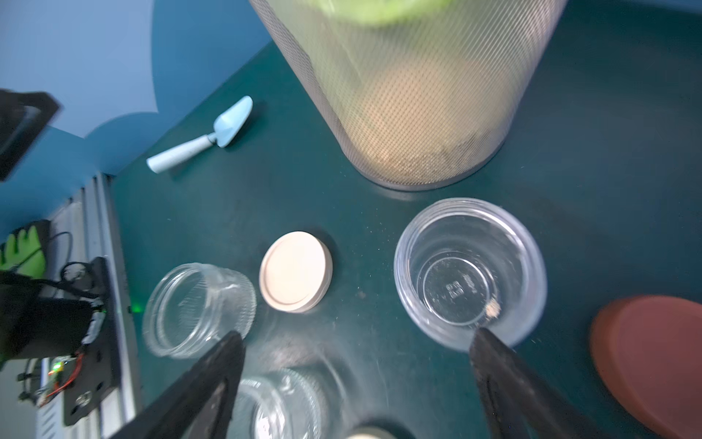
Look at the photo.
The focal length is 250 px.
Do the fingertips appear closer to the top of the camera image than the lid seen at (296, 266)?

no

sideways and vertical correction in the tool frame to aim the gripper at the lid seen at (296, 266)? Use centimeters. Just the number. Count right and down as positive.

(-6.3, 8.9)

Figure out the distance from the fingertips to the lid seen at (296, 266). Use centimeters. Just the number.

19.0

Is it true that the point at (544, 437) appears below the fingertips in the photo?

yes

